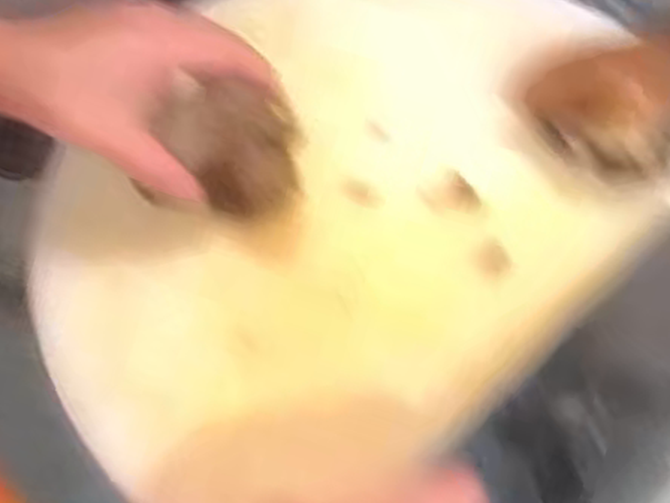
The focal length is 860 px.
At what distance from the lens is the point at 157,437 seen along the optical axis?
389 mm

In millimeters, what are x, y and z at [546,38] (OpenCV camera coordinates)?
(116, -116, 495)

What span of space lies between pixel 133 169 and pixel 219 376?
0.105 m

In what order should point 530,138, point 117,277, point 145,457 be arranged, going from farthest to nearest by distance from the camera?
point 530,138 > point 117,277 > point 145,457

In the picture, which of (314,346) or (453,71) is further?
(453,71)

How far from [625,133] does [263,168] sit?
18.1 cm

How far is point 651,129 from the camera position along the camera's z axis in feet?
1.437

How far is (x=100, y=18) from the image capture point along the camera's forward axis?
0.399 metres

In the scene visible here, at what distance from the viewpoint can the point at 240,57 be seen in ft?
1.405

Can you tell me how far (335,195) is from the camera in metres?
0.460

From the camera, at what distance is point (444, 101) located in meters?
0.494

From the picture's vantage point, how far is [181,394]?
1.308 feet

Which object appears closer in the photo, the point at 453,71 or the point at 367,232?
the point at 367,232

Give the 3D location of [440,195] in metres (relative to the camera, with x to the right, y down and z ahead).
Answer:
(0.055, -0.029, 0.464)

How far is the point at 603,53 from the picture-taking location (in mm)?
459

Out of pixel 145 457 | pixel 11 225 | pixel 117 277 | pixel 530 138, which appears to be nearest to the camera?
pixel 145 457

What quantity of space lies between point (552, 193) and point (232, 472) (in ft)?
0.731

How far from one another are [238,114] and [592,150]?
0.600 feet

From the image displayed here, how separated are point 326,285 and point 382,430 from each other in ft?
0.296

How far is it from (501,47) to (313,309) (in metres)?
0.191

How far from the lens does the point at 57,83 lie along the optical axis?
0.391 metres

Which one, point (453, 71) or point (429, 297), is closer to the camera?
point (429, 297)

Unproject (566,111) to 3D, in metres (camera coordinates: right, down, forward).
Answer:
(0.117, -0.070, 0.453)
